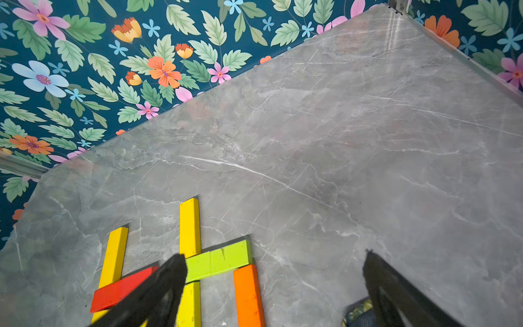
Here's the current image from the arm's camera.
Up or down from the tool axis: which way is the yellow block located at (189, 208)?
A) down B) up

A

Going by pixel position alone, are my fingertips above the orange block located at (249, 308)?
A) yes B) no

A

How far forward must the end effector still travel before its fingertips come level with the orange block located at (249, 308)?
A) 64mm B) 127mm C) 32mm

A

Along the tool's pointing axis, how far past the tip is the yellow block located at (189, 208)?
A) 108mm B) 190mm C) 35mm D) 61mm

B

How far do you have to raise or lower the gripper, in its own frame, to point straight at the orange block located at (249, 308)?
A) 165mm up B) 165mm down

B

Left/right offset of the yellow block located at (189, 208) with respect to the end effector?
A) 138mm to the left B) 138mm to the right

A

